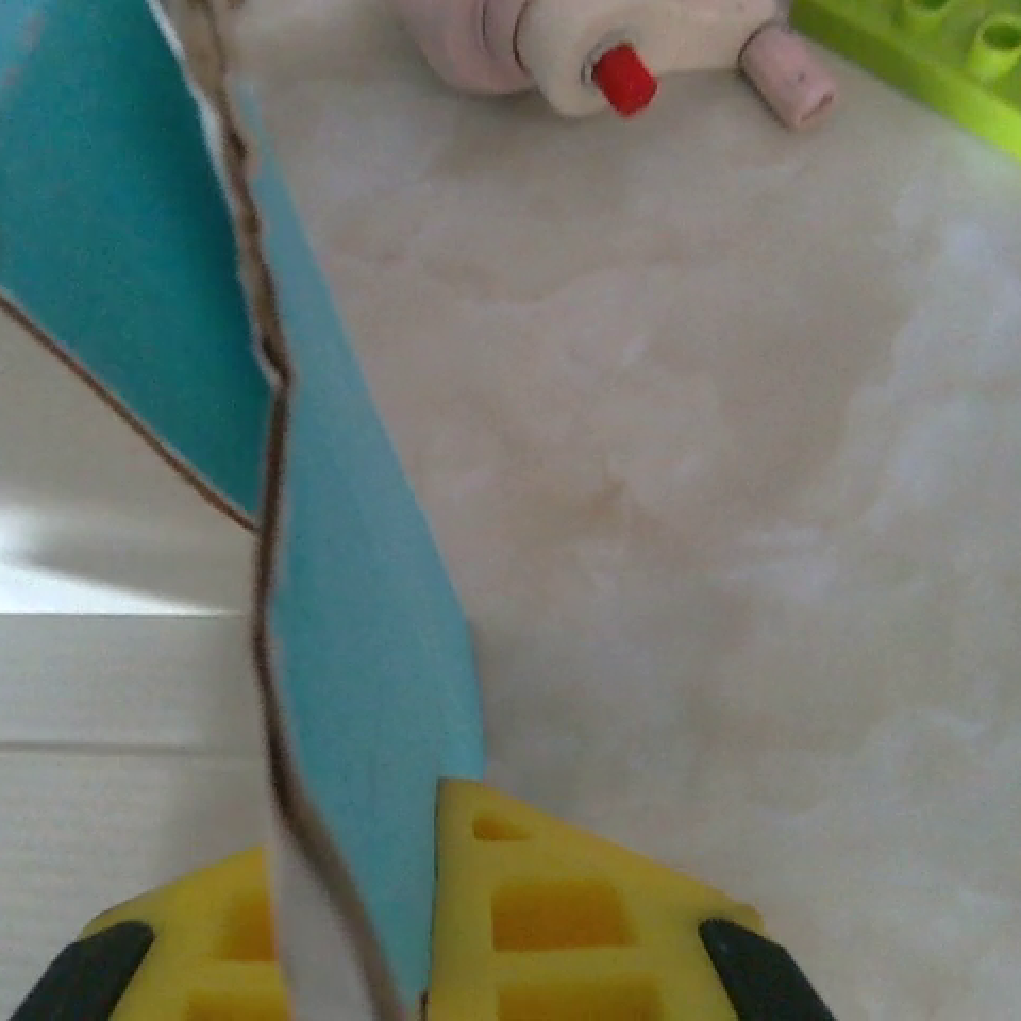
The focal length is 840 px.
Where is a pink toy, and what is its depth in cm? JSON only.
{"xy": [596, 54], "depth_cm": 15.0}
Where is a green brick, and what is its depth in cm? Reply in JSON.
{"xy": [1002, 64], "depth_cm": 15.5}
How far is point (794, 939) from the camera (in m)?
0.137
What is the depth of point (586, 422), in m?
0.167
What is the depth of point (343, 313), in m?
0.184
